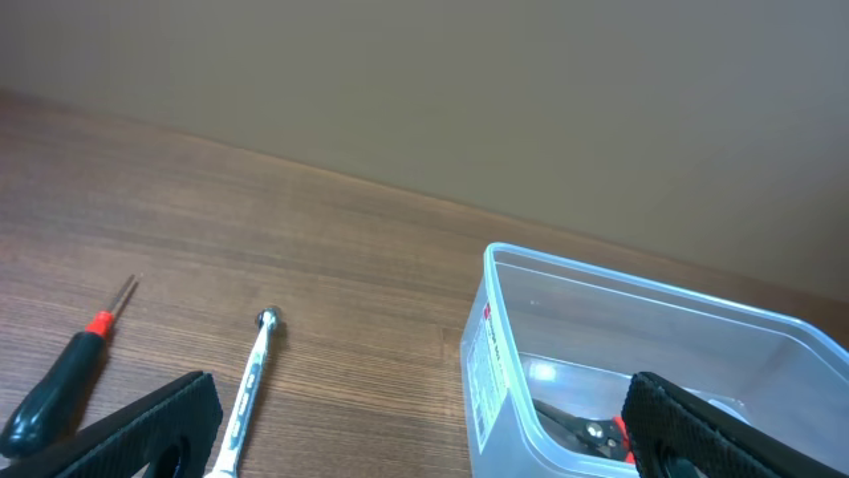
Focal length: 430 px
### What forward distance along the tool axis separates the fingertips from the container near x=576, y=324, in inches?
Something like 9.1in.

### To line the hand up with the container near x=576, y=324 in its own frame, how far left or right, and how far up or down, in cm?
Shift 13.0cm right and 15.7cm down.

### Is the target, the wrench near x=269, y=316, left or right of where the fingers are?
My answer: left.

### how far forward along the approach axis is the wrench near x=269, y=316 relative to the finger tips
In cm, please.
The wrench near x=269, y=316: 18.5cm.

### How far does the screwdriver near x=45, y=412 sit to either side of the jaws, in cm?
Estimate: 19.4cm left.

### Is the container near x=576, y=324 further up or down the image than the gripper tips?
The container near x=576, y=324 is further up in the image.

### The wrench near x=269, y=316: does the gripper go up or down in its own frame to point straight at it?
The gripper should go down.

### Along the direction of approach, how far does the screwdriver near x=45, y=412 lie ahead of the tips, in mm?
Looks like 86mm.

